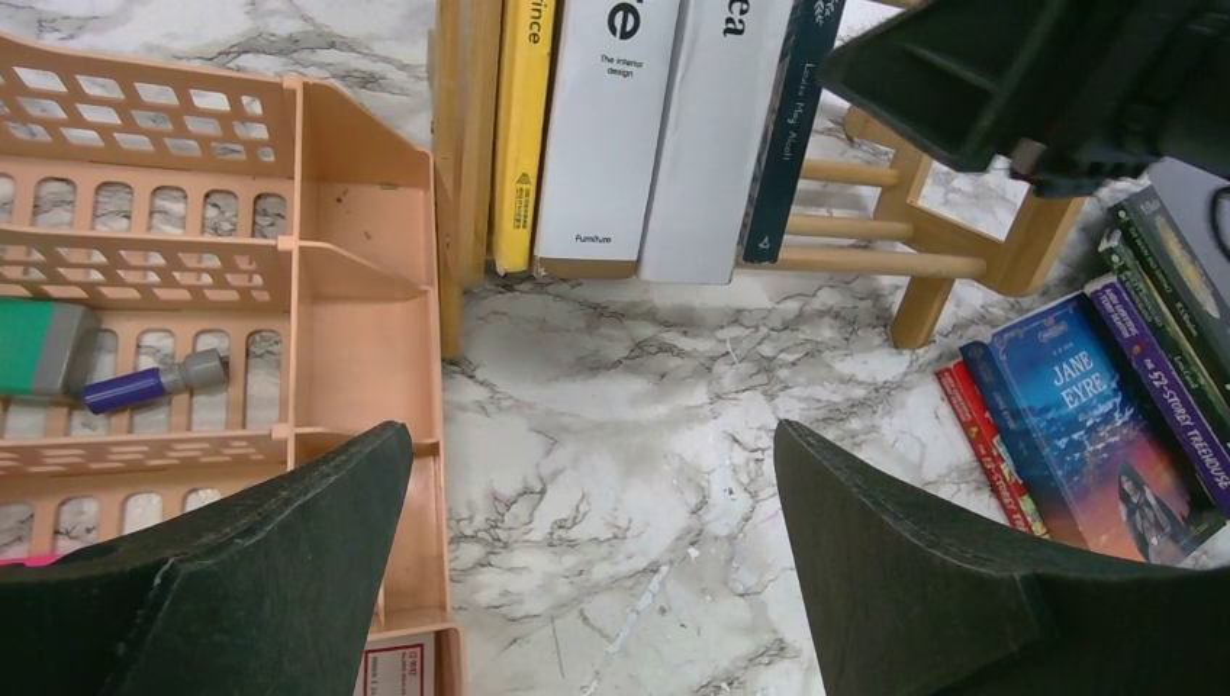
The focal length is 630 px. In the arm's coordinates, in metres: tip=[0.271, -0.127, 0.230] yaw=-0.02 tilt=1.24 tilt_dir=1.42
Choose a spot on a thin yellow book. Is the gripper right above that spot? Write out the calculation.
Thin yellow book: pixel (518, 131)
Going straight down, the gripper lands at: (465, 515)
Gap right in the picture ≈ -0.013 m (measured parallel to the ground, though from here the point appears right of the landing spot)
Gap up in the picture ≈ 0.119 m
Picture right, in the arm's axes = (cos(yaw), sin(yaw)) = (cos(-0.02), sin(-0.02)) = (1.000, -0.020)
Picture up, in the arm's axes = (-sin(yaw), cos(yaw)) = (0.020, 1.000)
Move = gap right · picture right + gap up · picture up = -0.013 · (1.000, -0.020) + 0.119 · (0.020, 1.000) = (-0.011, 0.119) m
Target = tip + move = (0.271, -0.127) + (-0.011, 0.119) = (0.260, -0.008) m
Length of the move = √((-0.011)² + 0.119²) = 0.120 m
Lined up (within 0.02 m)? 0.120 ≥ 0.02, so no
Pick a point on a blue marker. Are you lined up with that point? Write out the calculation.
Blue marker: pixel (144, 384)
Going straight down, the gripper lands at: (465, 515)
Gap right in the picture ≈ -0.154 m
Gap up in the picture ≈ 0.052 m
Picture right, in the arm's axes = (cos(yaw), sin(yaw)) = (cos(-0.02), sin(-0.02)) = (1.000, -0.020)
Picture up, in the arm's axes = (-sin(yaw), cos(yaw)) = (0.020, 1.000)
Move = gap right · picture right + gap up · picture up = -0.154 · (1.000, -0.020) + 0.052 · (0.020, 1.000) = (-0.153, 0.055) m
Target = tip + move = (0.271, -0.127) + (-0.153, 0.055) = (0.118, -0.072) m
Length of the move = √((-0.153)² + 0.055²) = 0.163 m
Lined up (within 0.02 m)? 0.163 ≥ 0.02, so no
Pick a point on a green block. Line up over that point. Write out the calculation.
Green block: pixel (45, 345)
Going straight down, the gripper lands at: (465, 515)
Gap right in the picture ≈ -0.191 m
Gap up in the picture ≈ 0.064 m
Picture right, in the arm's axes = (cos(yaw), sin(yaw)) = (cos(-0.02), sin(-0.02)) = (1.000, -0.020)
Picture up, in the arm's axes = (-sin(yaw), cos(yaw)) = (0.020, 1.000)
Move = gap right · picture right + gap up · picture up = -0.191 · (1.000, -0.020) + 0.064 · (0.020, 1.000) = (-0.190, 0.068) m
Target = tip + move = (0.271, -0.127) + (-0.190, 0.068) = (0.081, -0.059) m
Length of the move = √((-0.190)² + 0.068²) = 0.202 m
Lined up to begin with (within 0.02 m)? 0.202 ≥ 0.02, so no
